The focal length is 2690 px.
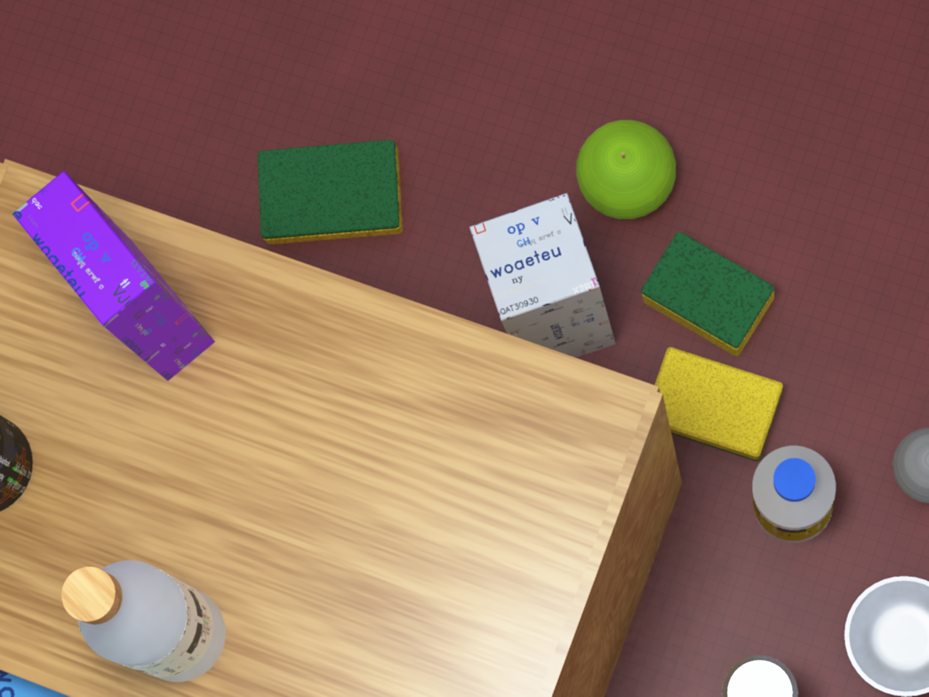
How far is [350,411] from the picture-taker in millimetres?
1714

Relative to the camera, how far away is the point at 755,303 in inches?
80.36

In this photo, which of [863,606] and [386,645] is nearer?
[386,645]

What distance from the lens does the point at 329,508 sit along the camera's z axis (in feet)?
5.59

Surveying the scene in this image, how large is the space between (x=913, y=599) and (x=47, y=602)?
0.67 metres

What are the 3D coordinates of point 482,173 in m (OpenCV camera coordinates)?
(0.014, -0.138, 2.125)

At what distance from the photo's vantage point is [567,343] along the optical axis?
2029 mm

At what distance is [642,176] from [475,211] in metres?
0.15

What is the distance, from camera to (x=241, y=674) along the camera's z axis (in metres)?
1.69

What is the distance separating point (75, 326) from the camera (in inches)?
68.72

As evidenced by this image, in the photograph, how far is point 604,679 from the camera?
1.98m

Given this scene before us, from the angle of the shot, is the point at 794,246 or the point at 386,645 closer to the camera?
the point at 386,645

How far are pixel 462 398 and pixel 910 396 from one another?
19.09 inches

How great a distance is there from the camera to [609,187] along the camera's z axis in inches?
80.48

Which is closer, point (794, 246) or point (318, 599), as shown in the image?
point (318, 599)

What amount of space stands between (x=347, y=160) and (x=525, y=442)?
18.99 inches

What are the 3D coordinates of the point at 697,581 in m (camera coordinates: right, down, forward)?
(0.177, 0.177, 2.042)
